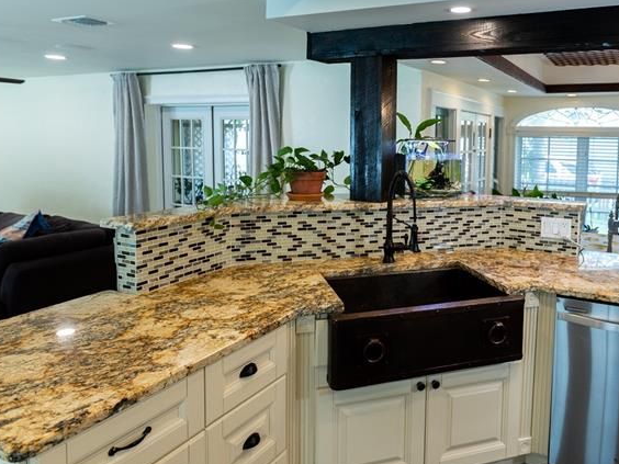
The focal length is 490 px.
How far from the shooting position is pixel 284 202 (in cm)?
260

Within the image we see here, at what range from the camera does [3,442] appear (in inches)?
44.8

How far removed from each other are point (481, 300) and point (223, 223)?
1.21 metres

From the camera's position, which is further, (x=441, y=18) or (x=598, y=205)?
(x=598, y=205)

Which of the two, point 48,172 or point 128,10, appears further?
point 48,172

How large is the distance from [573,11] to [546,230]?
1117mm

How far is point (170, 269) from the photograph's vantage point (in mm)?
2193

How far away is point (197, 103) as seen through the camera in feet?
17.4

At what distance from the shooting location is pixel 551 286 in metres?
1.96

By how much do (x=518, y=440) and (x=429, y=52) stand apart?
1.88 meters

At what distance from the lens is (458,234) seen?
2629mm

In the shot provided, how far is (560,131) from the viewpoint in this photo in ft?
19.3

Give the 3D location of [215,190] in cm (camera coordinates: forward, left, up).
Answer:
(252, 43, 22)

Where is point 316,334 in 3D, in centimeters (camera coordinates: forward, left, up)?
(193, -5, -37)

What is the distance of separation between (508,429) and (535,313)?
0.52 meters

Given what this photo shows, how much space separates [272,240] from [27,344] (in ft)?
3.63

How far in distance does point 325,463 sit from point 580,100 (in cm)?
551

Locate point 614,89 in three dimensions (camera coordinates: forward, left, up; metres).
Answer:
(4.93, -3.48, 1.62)

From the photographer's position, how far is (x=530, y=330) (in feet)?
6.76

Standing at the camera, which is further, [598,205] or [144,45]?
[598,205]

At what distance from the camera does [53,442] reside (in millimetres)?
1149

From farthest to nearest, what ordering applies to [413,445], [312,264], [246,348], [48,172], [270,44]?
[48,172], [270,44], [312,264], [413,445], [246,348]

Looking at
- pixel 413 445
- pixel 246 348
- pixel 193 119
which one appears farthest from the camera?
pixel 193 119
